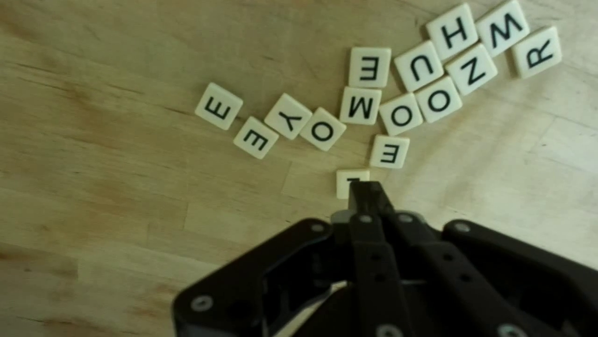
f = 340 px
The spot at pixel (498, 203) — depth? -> 8.2 inches
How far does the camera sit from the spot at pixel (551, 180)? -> 7.8 inches
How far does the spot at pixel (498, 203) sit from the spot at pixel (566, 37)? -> 3.7 inches
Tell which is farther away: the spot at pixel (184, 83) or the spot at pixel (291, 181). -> the spot at pixel (291, 181)
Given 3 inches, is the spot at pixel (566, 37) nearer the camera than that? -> no
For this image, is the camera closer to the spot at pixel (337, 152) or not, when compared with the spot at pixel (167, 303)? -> yes
